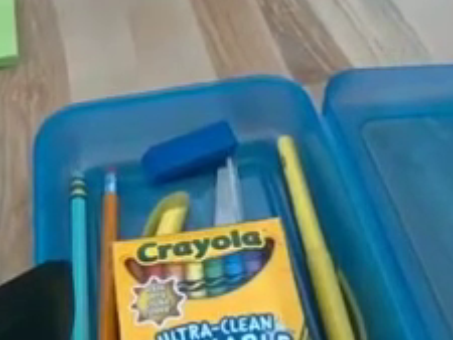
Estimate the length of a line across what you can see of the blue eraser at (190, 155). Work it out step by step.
Actual span ~ 5.0 cm
Opposite edges: (146, 172), (235, 139)
Span in pixels = sqrt((235 - 146)**2 + (172 - 139)**2) = 95 px
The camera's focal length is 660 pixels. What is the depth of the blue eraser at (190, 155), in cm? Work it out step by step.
Distance = focal length * actual span / span in pixels = 660 * 5.0 / 95 = 34.7 cm
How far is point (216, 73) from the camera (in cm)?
40.5
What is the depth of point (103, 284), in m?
0.29
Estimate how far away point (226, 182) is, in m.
0.34
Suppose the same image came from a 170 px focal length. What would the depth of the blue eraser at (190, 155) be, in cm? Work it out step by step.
Distance = focal length * actual span / span in pixels = 170 * 5.0 / 95 = 8.9 cm
